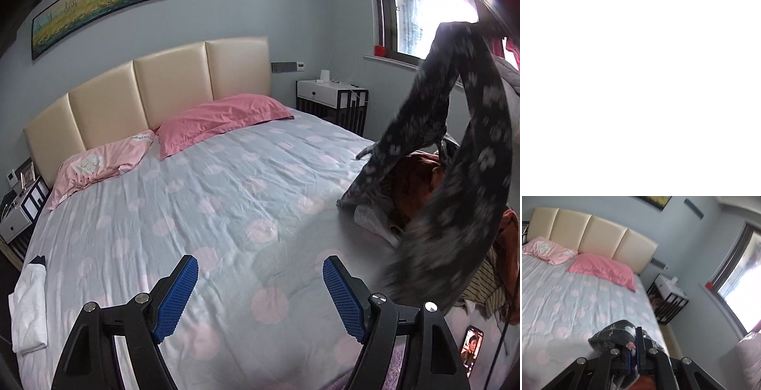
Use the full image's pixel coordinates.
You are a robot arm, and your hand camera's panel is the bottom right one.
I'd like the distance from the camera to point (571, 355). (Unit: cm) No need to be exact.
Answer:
~36 cm
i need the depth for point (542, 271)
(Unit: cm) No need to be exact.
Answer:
~62 cm
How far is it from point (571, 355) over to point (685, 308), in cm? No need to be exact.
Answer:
~152 cm
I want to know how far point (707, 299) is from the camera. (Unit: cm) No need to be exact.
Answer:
~125 cm
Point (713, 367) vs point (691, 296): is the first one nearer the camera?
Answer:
yes
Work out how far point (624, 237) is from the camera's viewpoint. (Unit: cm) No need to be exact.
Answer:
~117 cm
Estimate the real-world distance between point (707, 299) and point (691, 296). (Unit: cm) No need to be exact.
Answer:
~28 cm
